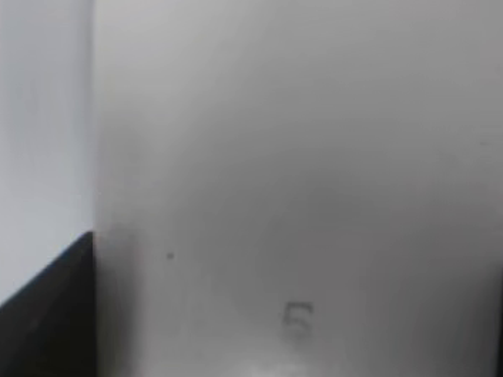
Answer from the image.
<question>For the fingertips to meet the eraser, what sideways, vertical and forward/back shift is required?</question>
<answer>0.1 centimeters to the right, 2.7 centimeters up, 1.3 centimeters back</answer>
